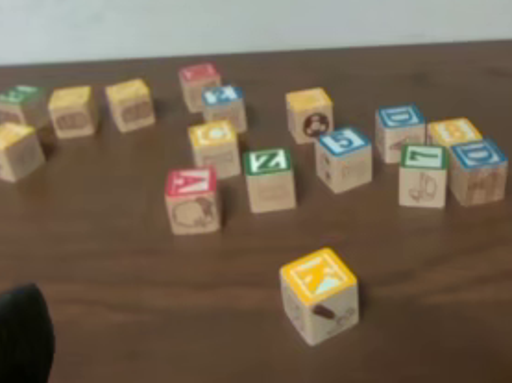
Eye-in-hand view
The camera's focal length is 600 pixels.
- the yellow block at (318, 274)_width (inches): 1.1
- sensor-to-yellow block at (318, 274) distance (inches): 11.9
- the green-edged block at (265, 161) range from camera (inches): 15.5
